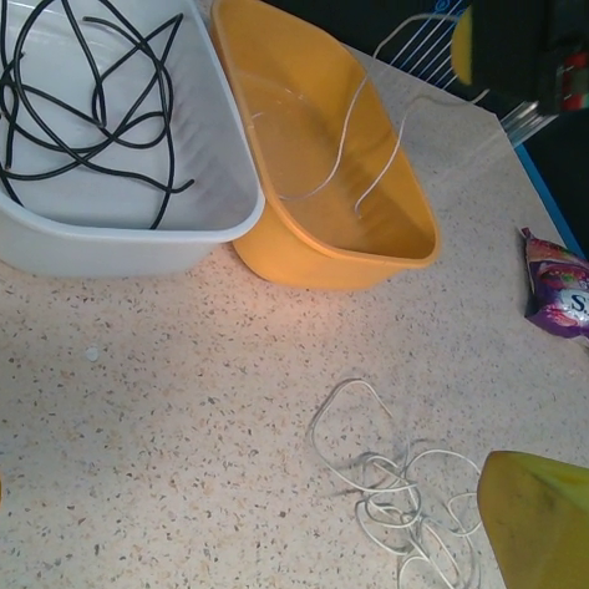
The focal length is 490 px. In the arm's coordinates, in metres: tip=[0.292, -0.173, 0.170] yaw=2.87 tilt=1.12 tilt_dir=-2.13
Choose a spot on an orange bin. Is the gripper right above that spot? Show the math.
Orange bin: at (295, 80)
Going straight down, the gripper lands at: (53, 546)
Offset right in the picture ~ 0.133 m
Offset up in the picture ~ 0.396 m
Picture right, in the arm's axes = (cos(yaw), sin(yaw)) = (cos(2.87), sin(2.87)) = (-0.963, 0.268)
Picture up, in the arm's axes = (-sin(yaw), cos(yaw)) = (-0.268, -0.963)
Move = offset right * picture right + offset up * picture up = 0.133 * (-0.963, 0.268) + 0.396 * (-0.268, -0.963) = (-0.234, -0.346) m
New position = tip + move = (0.292, -0.173) + (-0.234, -0.346) = (0.058, -0.519) m
Length of the move = sqrt((-0.234)**2 + (-0.346)**2) = 0.418 m
Lined up (within 0.02 m)? 0.418 >= 0.02, so no
